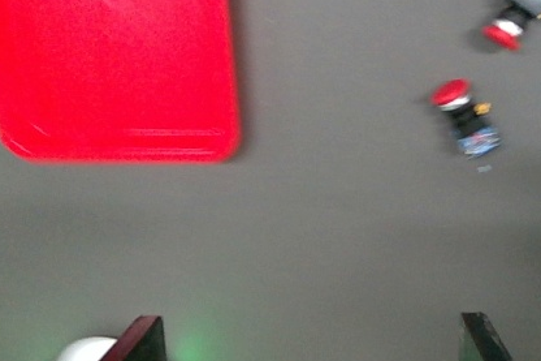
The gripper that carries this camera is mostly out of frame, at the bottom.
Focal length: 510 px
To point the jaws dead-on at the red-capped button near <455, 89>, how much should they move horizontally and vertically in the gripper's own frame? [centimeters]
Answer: 11.9cm to the right, 9.9cm up
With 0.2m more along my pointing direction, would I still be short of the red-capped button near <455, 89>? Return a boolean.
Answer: True
